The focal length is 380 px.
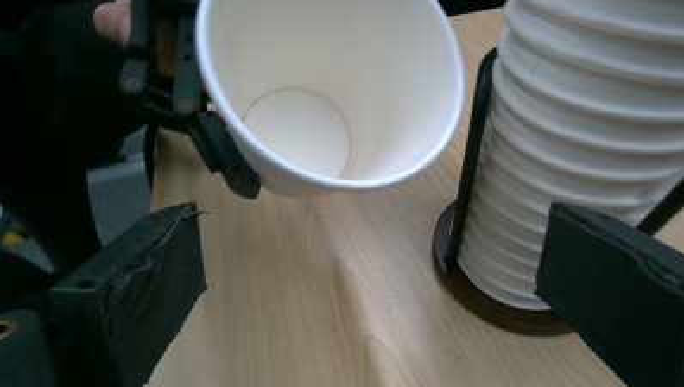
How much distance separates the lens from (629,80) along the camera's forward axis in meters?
0.12

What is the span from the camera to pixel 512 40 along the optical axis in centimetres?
14.7

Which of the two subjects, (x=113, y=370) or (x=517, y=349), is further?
(x=517, y=349)

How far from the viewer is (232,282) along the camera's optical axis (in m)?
0.24

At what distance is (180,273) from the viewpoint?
0.08 meters

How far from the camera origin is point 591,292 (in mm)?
76

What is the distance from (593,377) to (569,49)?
0.556 feet

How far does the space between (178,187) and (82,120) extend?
8.5cm

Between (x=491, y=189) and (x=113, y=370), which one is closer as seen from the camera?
(x=113, y=370)

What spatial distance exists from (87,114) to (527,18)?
0.963 feet

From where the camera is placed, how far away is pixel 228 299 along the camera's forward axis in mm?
236

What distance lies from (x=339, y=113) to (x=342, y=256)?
0.10 meters

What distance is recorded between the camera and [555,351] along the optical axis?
0.670 ft

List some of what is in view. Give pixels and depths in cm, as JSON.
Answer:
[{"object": "held cup", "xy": [329, 90], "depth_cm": 19.0}]

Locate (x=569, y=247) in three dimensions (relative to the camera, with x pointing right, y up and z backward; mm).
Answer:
(48, -12, -80)

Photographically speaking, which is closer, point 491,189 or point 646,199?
point 646,199

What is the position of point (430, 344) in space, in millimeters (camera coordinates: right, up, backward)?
(50, -85, -211)

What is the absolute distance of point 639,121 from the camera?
12.2cm
